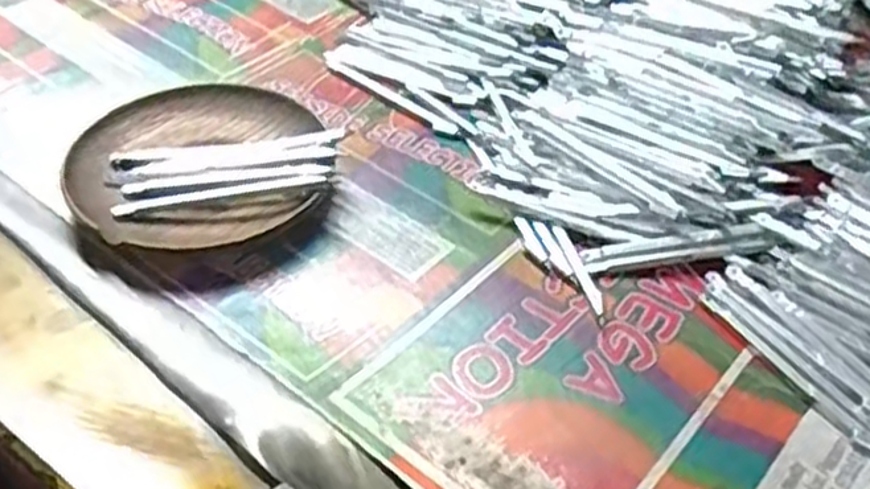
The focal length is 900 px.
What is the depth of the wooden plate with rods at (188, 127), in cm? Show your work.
Edge pixels: (65, 200), (308, 200)
Actual size: about 11.2 cm
Apparent size = 308 - 65 = 243 px
Depth = focal length * actual size / apparent size = 900 * 11.2 / 243 = 41.5 cm
